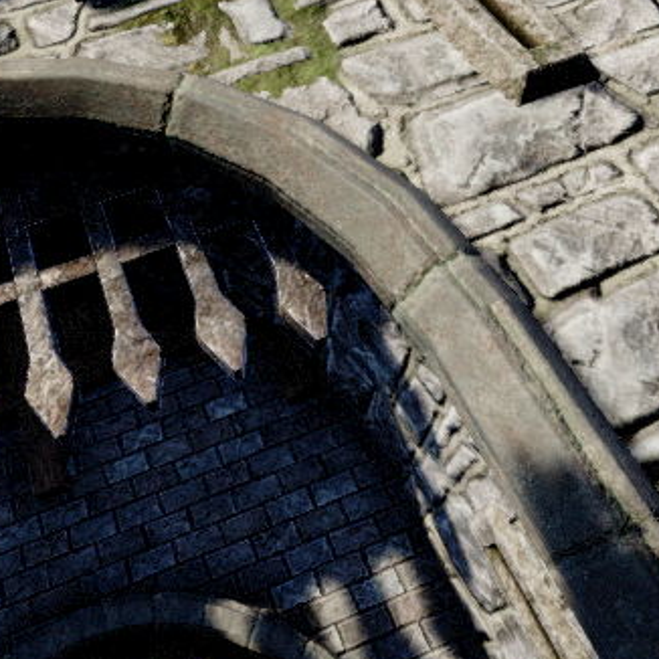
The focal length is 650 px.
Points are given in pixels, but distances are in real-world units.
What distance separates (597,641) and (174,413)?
11.8 feet

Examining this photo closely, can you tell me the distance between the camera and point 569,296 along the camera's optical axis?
316 centimetres

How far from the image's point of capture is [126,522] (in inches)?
197

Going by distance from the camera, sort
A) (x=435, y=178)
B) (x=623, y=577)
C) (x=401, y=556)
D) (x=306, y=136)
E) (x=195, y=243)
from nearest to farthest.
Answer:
(x=623, y=577)
(x=306, y=136)
(x=435, y=178)
(x=195, y=243)
(x=401, y=556)

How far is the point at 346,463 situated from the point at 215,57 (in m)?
3.23

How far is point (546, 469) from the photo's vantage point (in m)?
2.63

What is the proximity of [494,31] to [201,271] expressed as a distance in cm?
220

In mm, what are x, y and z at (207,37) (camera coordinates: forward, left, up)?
(3832, 773, 1850)

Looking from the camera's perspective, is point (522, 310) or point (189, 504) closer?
point (522, 310)

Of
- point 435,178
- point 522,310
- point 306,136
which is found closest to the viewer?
point 522,310

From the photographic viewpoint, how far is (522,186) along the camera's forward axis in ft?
11.2

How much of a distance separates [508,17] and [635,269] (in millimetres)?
1746

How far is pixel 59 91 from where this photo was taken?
131 inches

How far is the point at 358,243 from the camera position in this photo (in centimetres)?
311

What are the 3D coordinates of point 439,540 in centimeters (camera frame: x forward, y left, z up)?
(488, -71, -143)

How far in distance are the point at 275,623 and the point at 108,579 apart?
4.21 feet

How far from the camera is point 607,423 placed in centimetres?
281

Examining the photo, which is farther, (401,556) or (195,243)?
(401,556)

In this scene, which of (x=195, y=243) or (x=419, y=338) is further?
(x=195, y=243)

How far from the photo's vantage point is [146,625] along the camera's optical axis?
4.54 m

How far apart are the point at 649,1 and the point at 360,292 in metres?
2.50

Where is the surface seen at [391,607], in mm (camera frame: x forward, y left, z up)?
(4931, -380, -1910)

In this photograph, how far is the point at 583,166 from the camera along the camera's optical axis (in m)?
3.50
